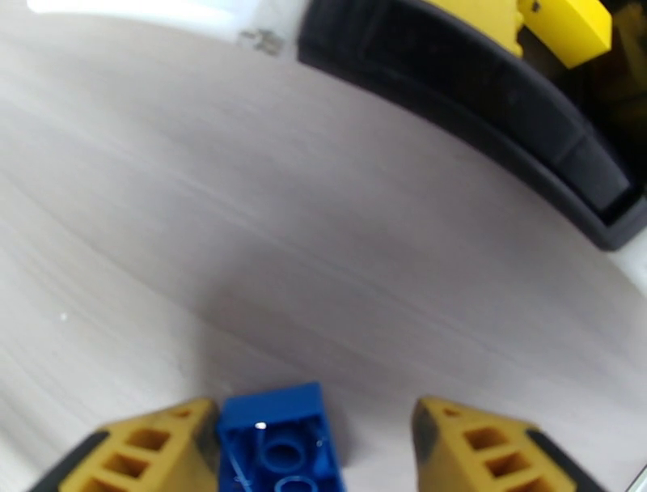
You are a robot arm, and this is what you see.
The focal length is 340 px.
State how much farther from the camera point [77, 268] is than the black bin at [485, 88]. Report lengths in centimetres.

3.4cm

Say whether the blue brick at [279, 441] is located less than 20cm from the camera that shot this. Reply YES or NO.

YES

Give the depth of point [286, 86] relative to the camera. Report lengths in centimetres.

10.0cm

